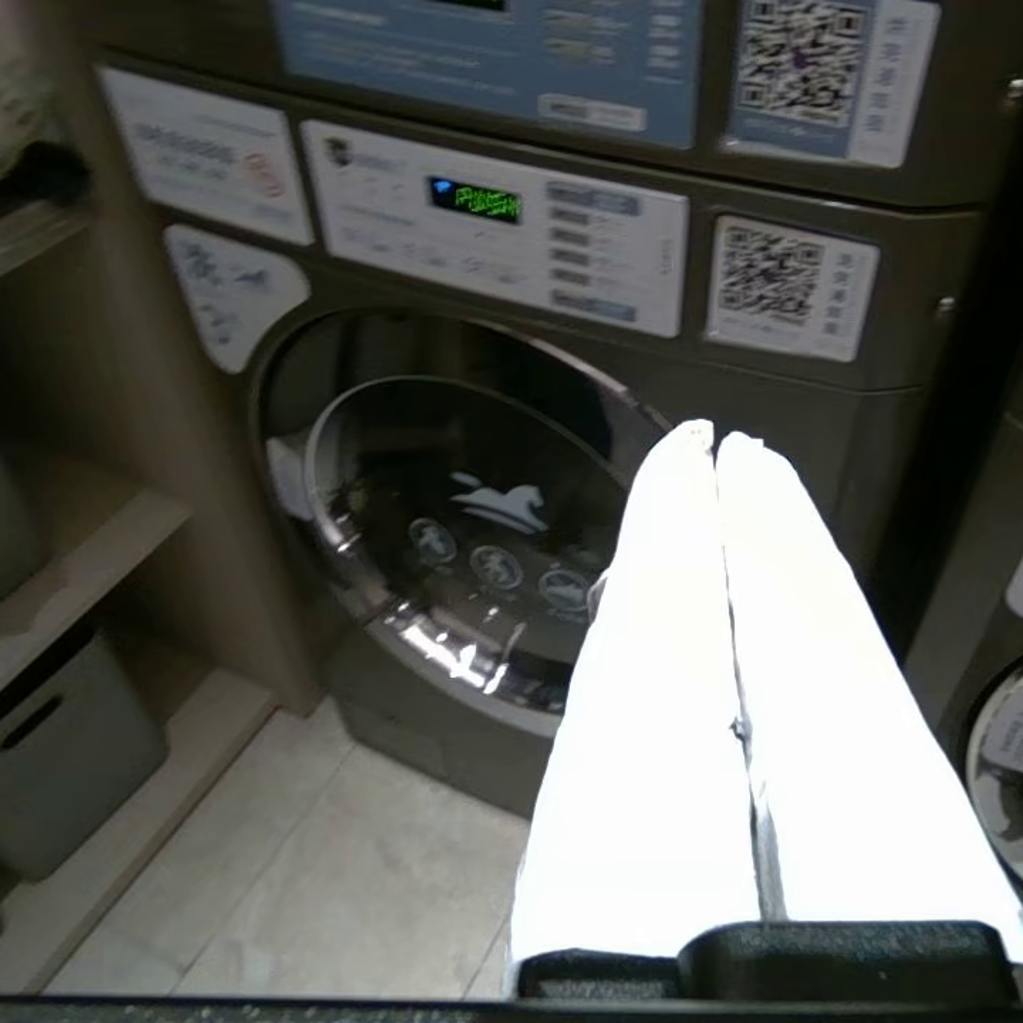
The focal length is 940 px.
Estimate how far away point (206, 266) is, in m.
0.763
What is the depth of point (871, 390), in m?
0.630
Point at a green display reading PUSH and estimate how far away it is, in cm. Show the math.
Location: (492, 203)
Endpoints: (430, 191), (519, 210)
Size in the image = √((519 − 430)² + (210 − 191)²) = 91 px
Physical size ≈ 6.3 cm
Distance from the camera = focal length × physical size / size in the image = 940 × 6.3 / 91 = 65.1 cm
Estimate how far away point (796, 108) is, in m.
0.508
